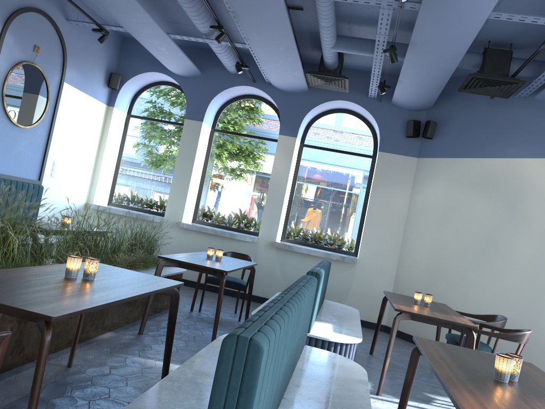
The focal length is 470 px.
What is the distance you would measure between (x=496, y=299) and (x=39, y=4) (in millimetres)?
6878

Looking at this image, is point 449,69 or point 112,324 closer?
point 112,324

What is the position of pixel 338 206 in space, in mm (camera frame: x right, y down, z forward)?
(1090, 40, 7830)

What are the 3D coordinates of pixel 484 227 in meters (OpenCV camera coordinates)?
(2.75, 0.30, 6.13)

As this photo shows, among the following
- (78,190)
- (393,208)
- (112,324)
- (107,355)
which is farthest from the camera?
(78,190)

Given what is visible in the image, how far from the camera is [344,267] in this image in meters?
7.26

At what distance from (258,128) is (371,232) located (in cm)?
265

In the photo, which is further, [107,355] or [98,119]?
[98,119]

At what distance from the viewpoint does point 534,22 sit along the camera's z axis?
4.21 meters

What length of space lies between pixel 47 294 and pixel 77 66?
5.85 meters

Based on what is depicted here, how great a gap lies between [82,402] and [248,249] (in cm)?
478

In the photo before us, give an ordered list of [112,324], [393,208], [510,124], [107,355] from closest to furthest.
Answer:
1. [107,355]
2. [112,324]
3. [510,124]
4. [393,208]

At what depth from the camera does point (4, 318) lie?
9.47ft

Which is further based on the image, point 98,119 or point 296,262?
point 98,119

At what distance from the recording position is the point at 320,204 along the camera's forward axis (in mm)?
7882

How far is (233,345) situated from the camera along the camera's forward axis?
130 cm

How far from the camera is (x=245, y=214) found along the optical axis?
8.08 meters

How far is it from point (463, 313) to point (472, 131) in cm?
264

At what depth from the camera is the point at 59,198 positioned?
7.27 metres

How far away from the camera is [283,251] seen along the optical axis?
7426 millimetres

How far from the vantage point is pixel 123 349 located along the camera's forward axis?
3915 millimetres

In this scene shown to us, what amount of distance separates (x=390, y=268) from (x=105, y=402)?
5115 millimetres

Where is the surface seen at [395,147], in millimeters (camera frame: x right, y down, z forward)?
(1895, -880, 7260)
